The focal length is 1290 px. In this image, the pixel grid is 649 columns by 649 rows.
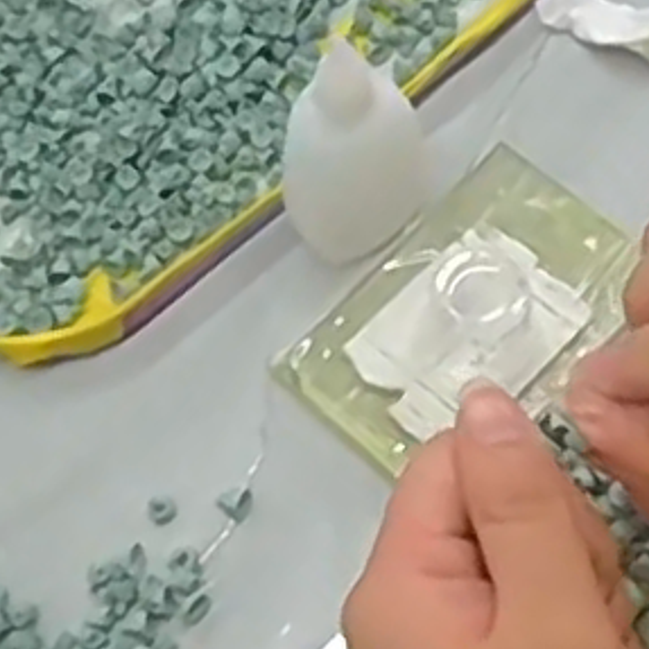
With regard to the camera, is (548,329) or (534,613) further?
(548,329)

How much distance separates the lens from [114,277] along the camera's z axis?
0.41 metres

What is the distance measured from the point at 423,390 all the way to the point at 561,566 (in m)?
0.14

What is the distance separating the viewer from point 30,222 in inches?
16.34

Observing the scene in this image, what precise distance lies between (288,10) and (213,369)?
0.13 meters

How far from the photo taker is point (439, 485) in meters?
0.27

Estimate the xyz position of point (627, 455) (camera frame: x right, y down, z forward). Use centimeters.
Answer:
(6.3, 2.7, 27.1)

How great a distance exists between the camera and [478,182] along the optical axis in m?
0.41

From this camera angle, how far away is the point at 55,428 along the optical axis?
395mm

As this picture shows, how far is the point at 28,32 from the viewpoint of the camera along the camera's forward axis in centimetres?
44.2

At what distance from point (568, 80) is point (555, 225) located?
0.06m

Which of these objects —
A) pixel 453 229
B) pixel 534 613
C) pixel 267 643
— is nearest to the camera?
pixel 534 613

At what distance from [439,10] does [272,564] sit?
7.73 inches

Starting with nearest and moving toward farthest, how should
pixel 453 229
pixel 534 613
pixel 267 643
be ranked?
pixel 534 613 → pixel 267 643 → pixel 453 229

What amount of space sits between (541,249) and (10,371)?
0.17 metres

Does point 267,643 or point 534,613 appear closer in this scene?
point 534,613

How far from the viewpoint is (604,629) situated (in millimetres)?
250

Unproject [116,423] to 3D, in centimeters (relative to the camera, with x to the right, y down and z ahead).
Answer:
(-6.2, 2.9, 39.4)

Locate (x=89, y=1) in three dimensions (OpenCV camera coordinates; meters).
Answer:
(-0.082, -0.113, 0.447)

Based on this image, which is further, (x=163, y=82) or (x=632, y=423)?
(x=163, y=82)

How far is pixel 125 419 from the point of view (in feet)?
1.29

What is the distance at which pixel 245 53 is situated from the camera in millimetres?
430
